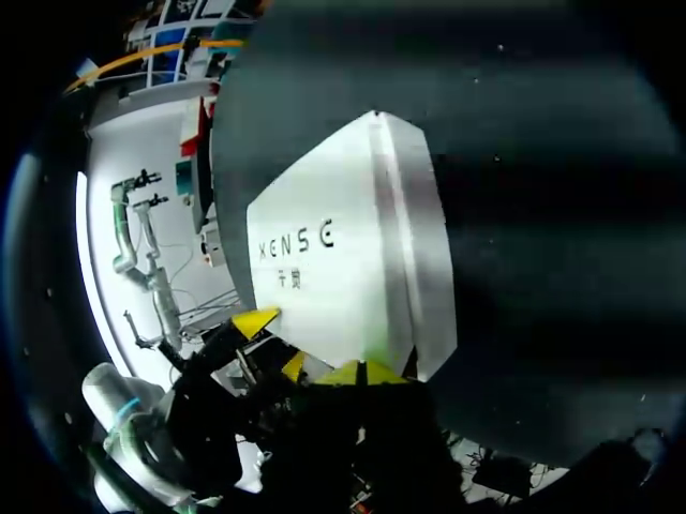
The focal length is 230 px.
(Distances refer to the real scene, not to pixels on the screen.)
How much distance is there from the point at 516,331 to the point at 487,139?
0.107 meters

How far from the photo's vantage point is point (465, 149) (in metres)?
0.097

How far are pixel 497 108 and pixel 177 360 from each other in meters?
0.264

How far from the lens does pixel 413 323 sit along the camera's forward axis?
0.100 m

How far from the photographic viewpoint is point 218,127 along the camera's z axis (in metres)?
0.458

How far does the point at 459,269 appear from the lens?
123mm

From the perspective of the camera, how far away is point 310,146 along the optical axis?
18.7 cm

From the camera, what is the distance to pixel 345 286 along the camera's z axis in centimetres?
11.1

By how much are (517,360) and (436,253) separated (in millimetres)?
85

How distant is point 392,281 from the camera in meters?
0.095

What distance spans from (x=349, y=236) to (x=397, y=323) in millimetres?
46

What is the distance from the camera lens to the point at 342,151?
10.3 centimetres

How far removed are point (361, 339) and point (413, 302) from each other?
0.104 feet

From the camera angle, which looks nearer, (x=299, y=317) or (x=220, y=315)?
(x=299, y=317)

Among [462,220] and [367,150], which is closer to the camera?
[367,150]

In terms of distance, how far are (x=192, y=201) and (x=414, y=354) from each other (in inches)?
74.91

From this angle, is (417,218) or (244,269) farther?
(244,269)

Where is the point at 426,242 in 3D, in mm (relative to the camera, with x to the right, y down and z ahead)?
(32, -15, 104)

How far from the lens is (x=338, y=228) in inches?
4.32

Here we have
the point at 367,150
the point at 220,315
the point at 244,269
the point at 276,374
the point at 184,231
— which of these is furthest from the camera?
the point at 184,231

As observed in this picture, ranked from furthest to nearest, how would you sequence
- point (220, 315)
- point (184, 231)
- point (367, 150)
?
1. point (184, 231)
2. point (220, 315)
3. point (367, 150)

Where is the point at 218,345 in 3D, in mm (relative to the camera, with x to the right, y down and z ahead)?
(-114, 57, 150)

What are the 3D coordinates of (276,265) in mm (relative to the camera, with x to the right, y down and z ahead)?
(-67, -8, 175)
